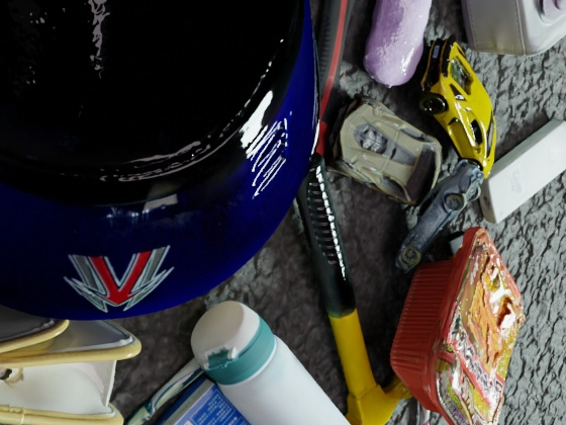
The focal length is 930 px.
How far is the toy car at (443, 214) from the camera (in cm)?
86.4
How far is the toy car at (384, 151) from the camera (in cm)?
82.3
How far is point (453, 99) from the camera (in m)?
0.835
